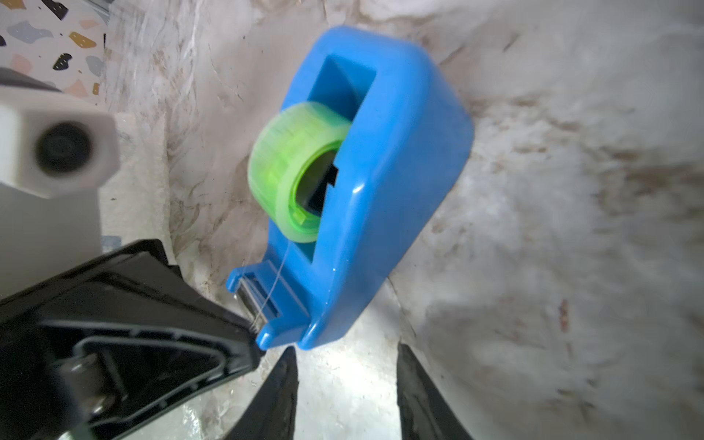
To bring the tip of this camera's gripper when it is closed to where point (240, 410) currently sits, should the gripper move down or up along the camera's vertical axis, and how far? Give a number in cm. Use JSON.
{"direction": "down", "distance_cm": 7.2}

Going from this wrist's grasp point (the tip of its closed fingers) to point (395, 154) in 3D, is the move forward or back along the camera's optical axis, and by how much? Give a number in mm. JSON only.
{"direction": "back", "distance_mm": 29}

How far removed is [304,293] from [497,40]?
12.1cm

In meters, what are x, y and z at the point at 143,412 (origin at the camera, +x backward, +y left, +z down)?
(-0.105, 0.087, 0.077)

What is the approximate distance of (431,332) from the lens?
0.335ft

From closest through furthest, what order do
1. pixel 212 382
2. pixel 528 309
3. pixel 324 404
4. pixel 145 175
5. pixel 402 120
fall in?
pixel 402 120 → pixel 528 309 → pixel 212 382 → pixel 324 404 → pixel 145 175

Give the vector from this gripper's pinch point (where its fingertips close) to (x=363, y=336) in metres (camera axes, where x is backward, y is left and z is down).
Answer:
(-0.024, -0.008, 0.003)

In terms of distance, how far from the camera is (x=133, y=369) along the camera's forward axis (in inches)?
4.25

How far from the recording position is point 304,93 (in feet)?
0.284

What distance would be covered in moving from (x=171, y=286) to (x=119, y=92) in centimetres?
50.1

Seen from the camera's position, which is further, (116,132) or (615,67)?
(116,132)

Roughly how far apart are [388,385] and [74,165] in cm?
15.3

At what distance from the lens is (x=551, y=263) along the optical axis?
8.2 cm

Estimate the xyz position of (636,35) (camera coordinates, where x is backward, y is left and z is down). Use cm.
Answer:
(-7.5, -8.9, -5.2)

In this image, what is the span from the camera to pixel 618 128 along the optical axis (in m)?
0.076

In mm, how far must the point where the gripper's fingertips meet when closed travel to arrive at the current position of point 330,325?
14

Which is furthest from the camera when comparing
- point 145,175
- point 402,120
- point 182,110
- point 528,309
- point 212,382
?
point 182,110

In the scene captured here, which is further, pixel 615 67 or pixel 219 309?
pixel 219 309

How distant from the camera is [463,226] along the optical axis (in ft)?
0.324

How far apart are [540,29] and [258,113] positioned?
16.7 cm

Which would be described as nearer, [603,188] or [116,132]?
[603,188]

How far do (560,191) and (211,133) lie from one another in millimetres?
252

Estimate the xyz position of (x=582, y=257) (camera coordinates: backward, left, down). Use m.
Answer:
(-0.078, -0.075, 0.012)

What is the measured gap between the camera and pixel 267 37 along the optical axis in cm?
18.8

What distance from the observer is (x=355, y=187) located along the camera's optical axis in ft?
0.227

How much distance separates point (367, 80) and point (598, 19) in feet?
0.259

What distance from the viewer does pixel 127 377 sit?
10.6cm
